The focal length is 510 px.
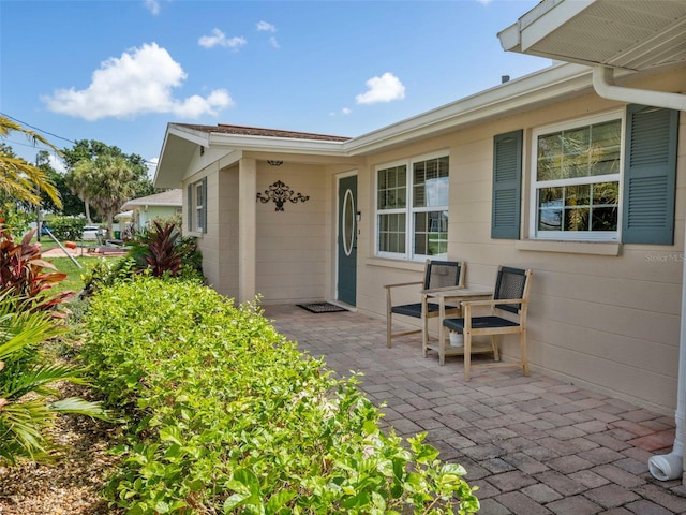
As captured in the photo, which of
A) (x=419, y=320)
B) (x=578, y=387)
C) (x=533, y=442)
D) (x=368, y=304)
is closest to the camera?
(x=533, y=442)

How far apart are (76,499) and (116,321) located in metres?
1.23

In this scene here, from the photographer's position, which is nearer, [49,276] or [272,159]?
[49,276]

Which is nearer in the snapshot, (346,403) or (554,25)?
(346,403)

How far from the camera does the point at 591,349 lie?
4.02 meters

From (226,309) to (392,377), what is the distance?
161 centimetres

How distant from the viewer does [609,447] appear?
9.81 feet

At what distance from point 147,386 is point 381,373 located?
240cm

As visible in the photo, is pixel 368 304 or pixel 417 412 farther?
pixel 368 304

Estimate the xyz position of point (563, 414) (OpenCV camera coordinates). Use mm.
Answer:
(1535, 1094, 3521)

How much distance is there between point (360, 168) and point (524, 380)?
4150mm

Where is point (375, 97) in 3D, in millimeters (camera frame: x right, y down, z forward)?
(1885, -9238, 29141)

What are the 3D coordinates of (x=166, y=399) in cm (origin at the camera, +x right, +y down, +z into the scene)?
(-74, 60, 212)

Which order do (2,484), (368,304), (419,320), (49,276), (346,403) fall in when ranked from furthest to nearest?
(368,304)
(419,320)
(49,276)
(2,484)
(346,403)

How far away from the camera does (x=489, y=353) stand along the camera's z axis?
5043 mm

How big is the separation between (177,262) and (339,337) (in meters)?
3.49

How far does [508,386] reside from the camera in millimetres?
4137

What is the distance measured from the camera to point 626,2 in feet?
7.84

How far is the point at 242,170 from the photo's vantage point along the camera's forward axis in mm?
6867

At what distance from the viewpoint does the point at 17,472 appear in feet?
8.42

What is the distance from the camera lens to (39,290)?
15.7 feet

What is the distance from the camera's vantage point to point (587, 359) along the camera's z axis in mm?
4047

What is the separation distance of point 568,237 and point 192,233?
7.98 meters
